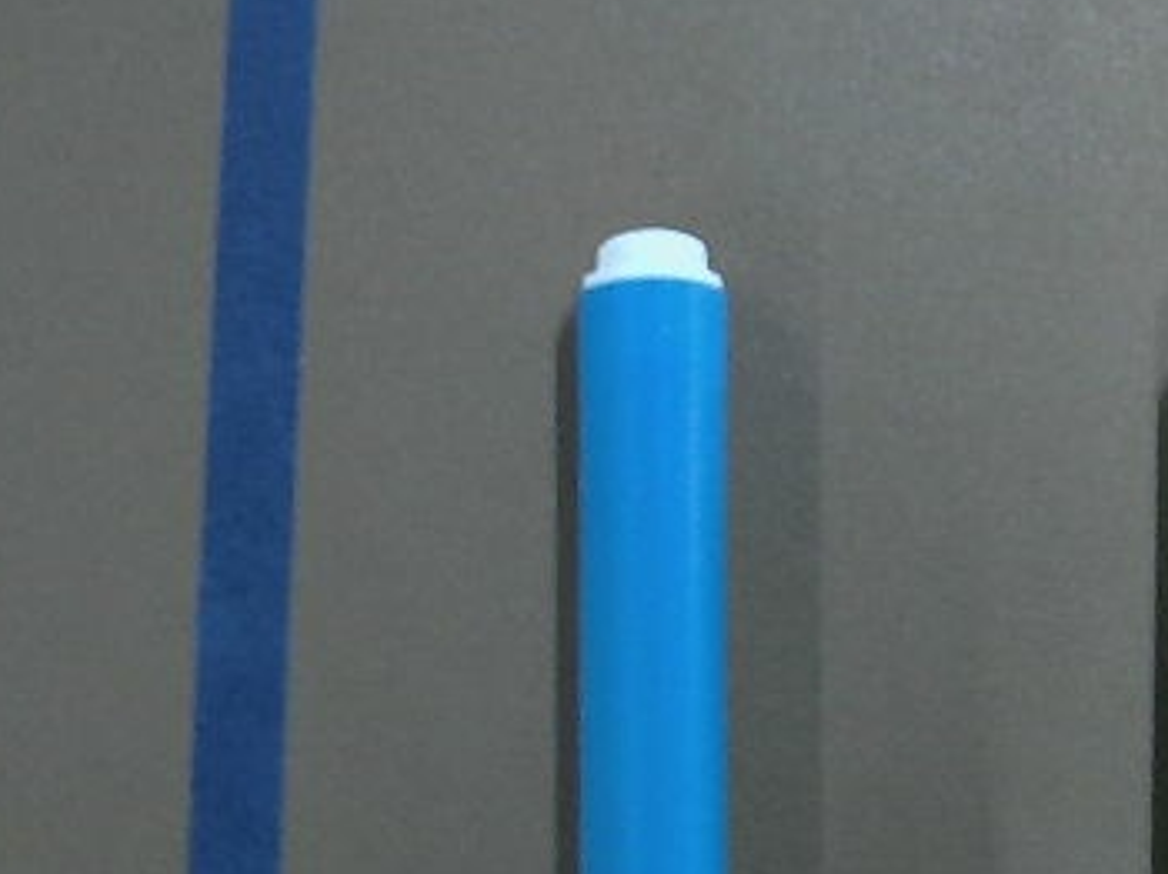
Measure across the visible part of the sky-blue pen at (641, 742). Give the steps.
Actual size ≈ 1.5 cm
Edge pixels: (577, 742), (724, 742)
Apparent size = 724 − 577 = 147 px
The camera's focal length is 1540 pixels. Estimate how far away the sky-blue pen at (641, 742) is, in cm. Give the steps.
Depth = focal length × actual size ÷ apparent size = 1540 × 1.5 ÷ 147 = 15.7 cm
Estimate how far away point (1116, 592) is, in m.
0.171
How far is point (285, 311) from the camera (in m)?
0.173
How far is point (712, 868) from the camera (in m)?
0.157
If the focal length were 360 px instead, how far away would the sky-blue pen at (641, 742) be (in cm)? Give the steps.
Depth = focal length × actual size ÷ apparent size = 360 × 1.5 ÷ 147 = 3.7 cm
